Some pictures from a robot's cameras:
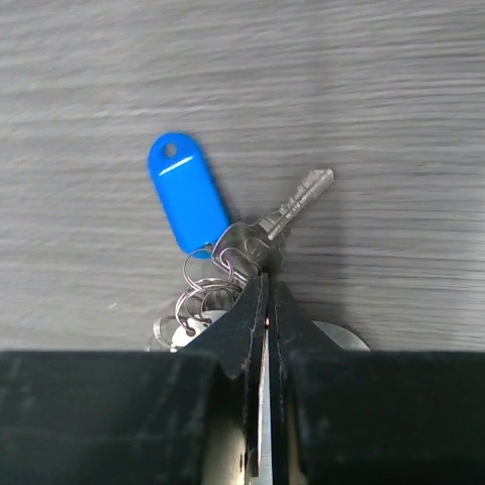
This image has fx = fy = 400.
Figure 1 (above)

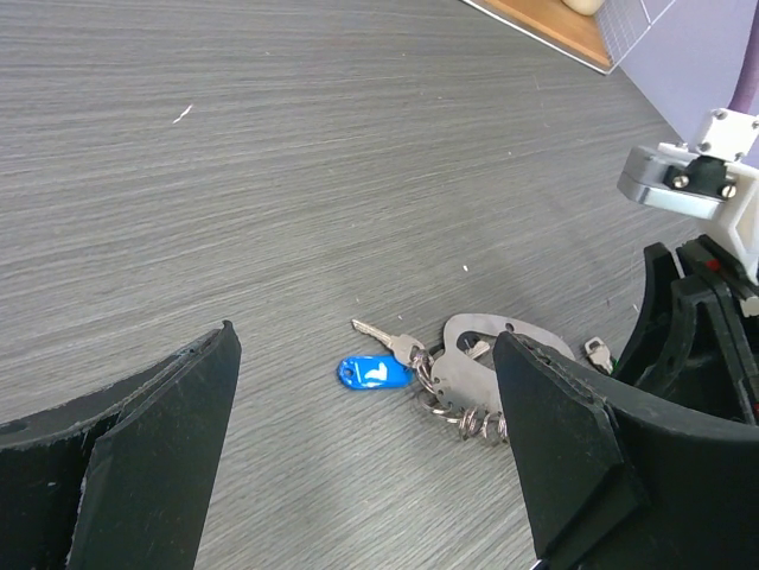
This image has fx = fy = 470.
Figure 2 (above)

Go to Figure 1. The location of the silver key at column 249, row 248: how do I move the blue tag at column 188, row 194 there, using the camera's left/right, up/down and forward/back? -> Right by 2.2cm, then down by 2.0cm, then forward by 0.0cm
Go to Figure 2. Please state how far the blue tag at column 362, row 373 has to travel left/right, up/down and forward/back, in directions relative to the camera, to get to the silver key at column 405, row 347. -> Right by 2.7cm, then up by 1.3cm, then forward by 2.6cm
